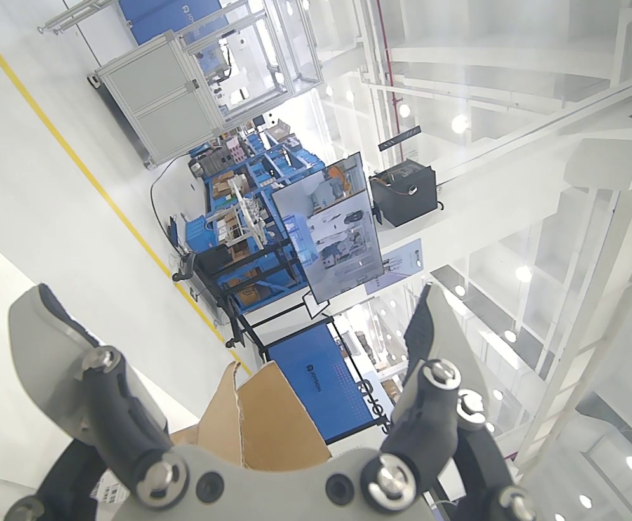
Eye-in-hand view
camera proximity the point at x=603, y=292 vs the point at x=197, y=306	The point at x=197, y=306
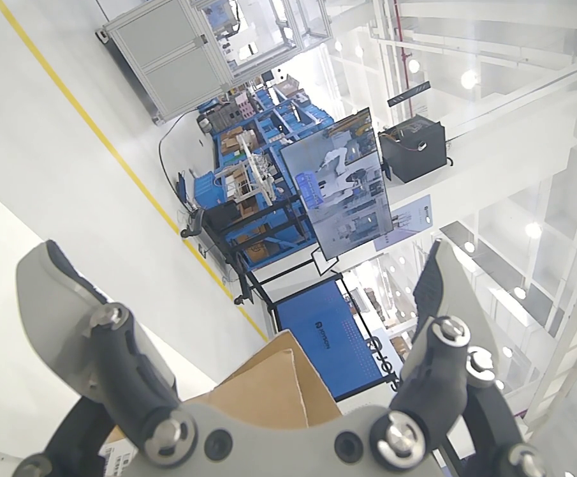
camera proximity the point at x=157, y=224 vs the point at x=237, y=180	The point at x=157, y=224
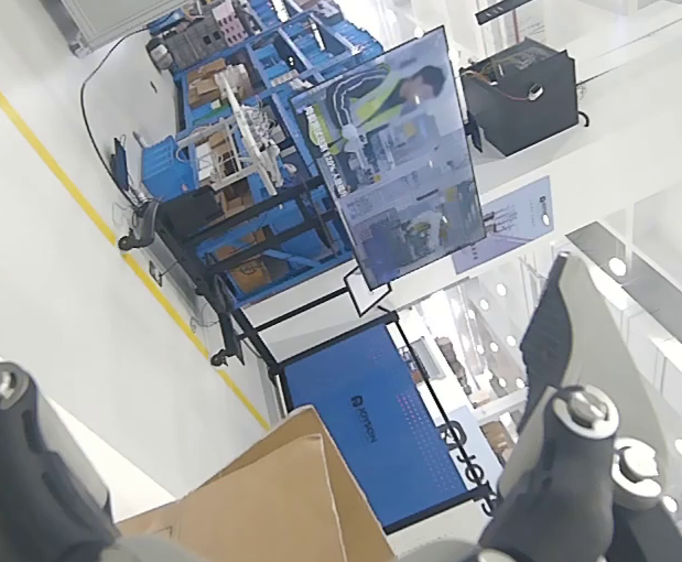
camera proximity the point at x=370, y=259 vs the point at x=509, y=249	The point at x=370, y=259
